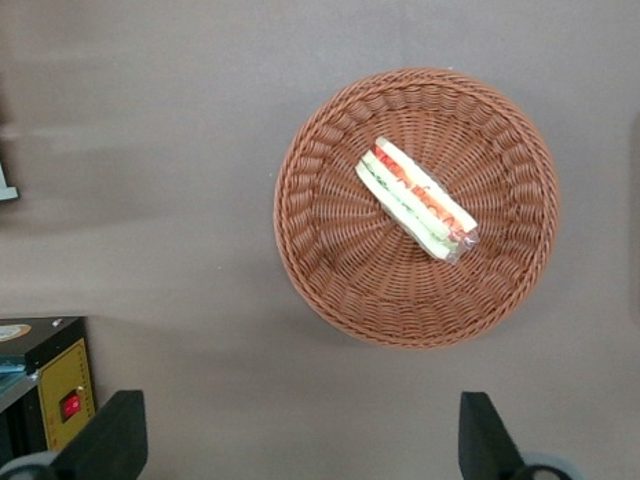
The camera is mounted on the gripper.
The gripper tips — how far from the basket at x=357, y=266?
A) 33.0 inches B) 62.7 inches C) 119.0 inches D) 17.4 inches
D)
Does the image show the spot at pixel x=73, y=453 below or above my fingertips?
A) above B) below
B)
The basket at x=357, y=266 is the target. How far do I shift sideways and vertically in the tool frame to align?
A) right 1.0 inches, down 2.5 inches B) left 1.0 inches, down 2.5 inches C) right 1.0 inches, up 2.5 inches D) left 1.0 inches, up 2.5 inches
A)
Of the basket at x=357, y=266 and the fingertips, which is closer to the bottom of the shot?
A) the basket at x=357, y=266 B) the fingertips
B)
